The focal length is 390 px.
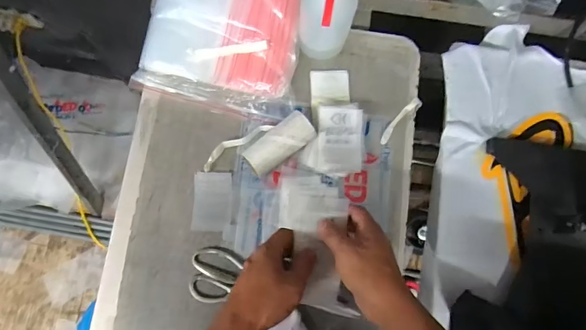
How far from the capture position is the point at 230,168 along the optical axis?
561mm

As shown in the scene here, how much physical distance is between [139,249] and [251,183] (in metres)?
0.180

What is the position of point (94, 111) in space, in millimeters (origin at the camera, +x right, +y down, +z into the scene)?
(-729, -195, 1422)

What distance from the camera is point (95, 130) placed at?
1.396 meters

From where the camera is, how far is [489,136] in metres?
0.569

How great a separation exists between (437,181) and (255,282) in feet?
1.065

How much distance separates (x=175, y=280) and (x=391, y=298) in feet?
1.004

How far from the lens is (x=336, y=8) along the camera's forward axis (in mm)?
495

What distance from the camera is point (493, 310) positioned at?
1.672 feet

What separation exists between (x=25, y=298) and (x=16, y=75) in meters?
0.789

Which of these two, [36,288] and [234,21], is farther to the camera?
[36,288]

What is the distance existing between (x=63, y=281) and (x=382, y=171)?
1222 mm

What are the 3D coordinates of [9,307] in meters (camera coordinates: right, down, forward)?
(-0.913, 0.460, 1.252)

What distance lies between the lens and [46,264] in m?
1.311

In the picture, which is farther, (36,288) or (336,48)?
(36,288)

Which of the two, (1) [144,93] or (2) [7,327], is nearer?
(1) [144,93]

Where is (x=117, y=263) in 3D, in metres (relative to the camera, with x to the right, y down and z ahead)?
(-0.240, 0.134, 0.530)

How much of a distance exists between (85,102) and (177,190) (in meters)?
1.086

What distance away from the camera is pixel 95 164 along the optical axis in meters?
1.410

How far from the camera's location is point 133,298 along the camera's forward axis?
524mm

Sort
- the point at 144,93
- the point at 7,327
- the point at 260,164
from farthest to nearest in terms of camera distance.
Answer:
the point at 7,327
the point at 144,93
the point at 260,164

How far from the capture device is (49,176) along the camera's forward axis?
53.42 inches

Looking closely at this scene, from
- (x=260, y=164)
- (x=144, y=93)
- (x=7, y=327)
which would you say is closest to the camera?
(x=260, y=164)
